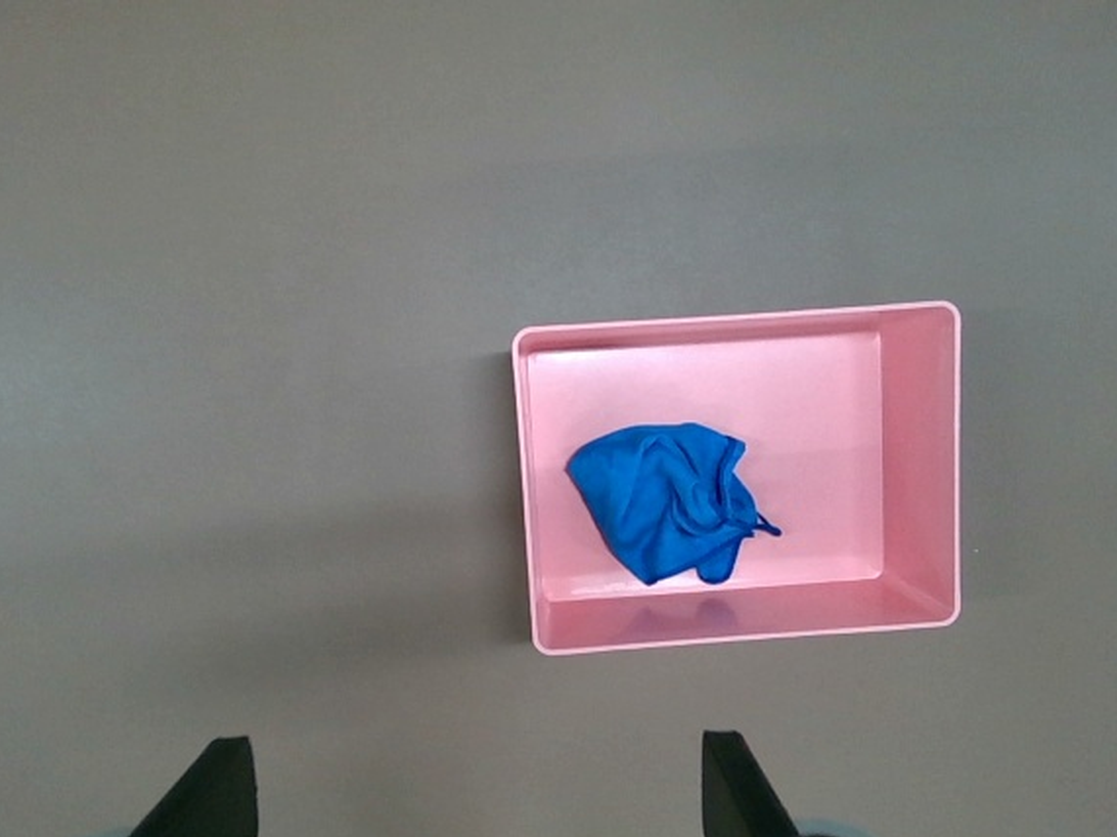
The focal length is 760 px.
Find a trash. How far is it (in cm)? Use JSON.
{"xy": [666, 505], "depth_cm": 61.7}
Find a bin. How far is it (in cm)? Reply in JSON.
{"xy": [922, 472], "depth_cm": 59.5}
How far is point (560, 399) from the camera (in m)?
0.641
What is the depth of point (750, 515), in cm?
62.1
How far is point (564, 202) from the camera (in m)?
0.619
